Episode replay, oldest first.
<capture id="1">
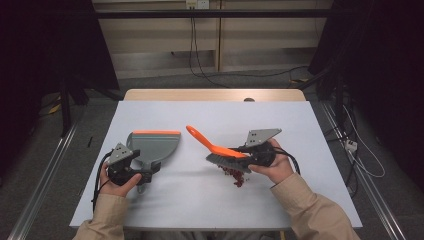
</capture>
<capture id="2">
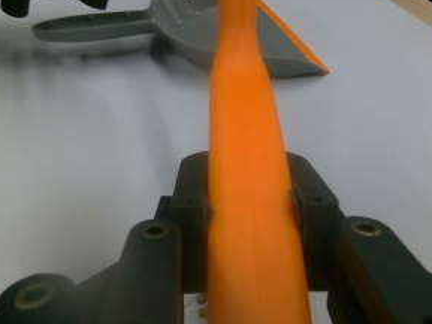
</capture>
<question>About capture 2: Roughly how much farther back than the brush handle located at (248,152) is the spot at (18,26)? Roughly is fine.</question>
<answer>28 cm</answer>
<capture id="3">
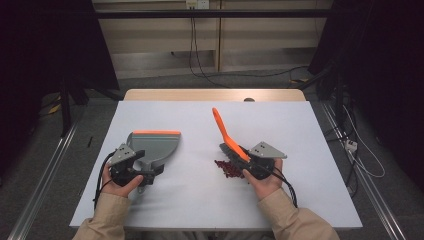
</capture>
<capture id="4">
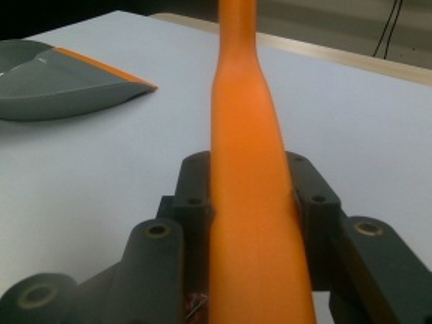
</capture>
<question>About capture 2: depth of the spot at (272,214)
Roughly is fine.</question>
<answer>8 cm</answer>
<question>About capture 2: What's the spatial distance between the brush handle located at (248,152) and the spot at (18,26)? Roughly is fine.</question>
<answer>39 cm</answer>
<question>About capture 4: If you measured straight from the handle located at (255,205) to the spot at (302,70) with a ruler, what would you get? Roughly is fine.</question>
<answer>30 cm</answer>
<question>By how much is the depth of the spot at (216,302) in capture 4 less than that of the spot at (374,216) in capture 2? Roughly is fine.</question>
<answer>13 cm</answer>
